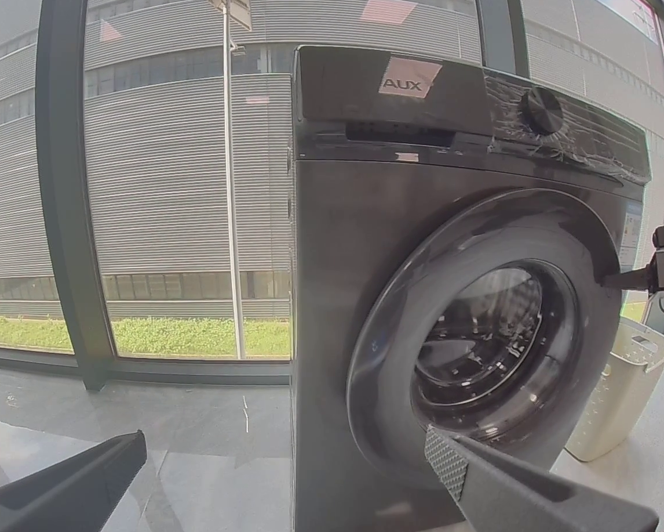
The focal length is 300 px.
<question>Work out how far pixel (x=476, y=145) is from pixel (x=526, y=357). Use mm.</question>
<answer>Best guess: 383 mm.</answer>
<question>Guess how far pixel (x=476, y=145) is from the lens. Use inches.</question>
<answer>12.2 in.</answer>
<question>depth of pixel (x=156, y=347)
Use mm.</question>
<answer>About 987 mm from the camera.</answer>
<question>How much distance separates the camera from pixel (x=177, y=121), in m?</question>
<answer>I'd estimate 0.811 m.</answer>
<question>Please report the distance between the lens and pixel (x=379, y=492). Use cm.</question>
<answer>I'd say 44.6 cm.</answer>
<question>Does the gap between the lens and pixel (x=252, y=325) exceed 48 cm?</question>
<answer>yes</answer>
